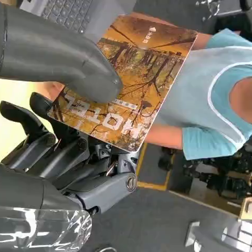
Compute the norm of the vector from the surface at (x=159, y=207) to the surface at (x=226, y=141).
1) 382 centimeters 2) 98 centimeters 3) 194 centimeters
3
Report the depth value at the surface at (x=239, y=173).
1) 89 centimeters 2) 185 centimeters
2
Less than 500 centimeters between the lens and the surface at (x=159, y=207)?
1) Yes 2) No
1
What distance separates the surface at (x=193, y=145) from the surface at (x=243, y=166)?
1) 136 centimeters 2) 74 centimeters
1
